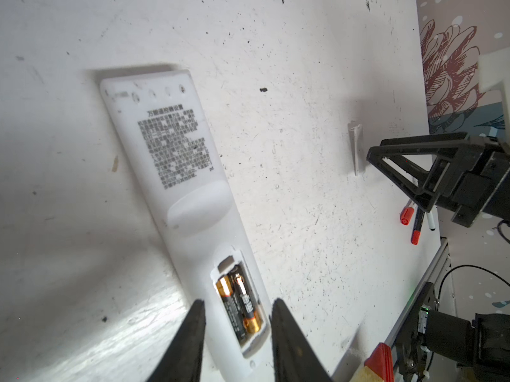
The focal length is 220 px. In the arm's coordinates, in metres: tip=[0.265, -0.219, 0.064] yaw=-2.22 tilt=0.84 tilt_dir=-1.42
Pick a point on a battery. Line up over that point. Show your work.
Battery: pixel (225, 288)
Spot straight below the gripper: (199, 288)
Offset right in the image ≈ 0.018 m
Offset up in the image ≈ -0.004 m
Image right, in the arm's axes = (cos(yaw), sin(yaw)) = (cos(-2.22), sin(-2.22)) = (-0.605, -0.797)
Image up, in the arm's axes = (-sin(yaw), cos(yaw)) = (0.797, -0.605)
Move = offset right × image right + offset up × image up = 0.018 × (-0.605, -0.797) + (-0.004) × (0.797, -0.605) = (-0.014, -0.012) m
Goal = tip + move = (0.265, -0.219) + (-0.014, -0.012) = (0.251, -0.231) m
Length of the move = √((-0.014)² + (-0.012)²) = 0.018 m
Already lined up (within 0.02 m)? 0.018 < 0.02, so yes
